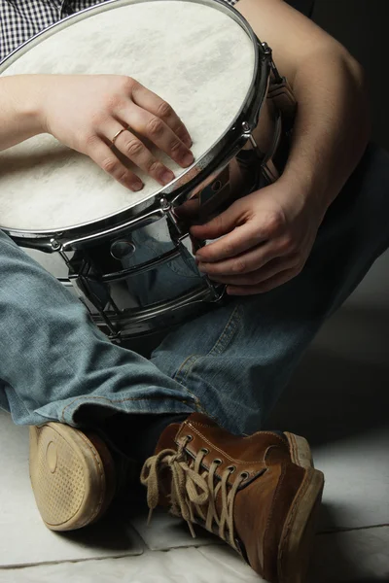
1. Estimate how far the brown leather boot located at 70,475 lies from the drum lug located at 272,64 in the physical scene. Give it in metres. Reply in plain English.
Looks like 0.53 m.
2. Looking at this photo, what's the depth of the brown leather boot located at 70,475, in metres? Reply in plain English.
The brown leather boot located at 70,475 sits about 1.23 m away.
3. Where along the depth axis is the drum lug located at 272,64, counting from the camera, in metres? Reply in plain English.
The camera is 1.37 m from the drum lug located at 272,64.
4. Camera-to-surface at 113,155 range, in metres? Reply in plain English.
I'd say 1.28 m.
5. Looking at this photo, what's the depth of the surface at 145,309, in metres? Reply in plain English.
It's roughly 1.38 m from the lens.
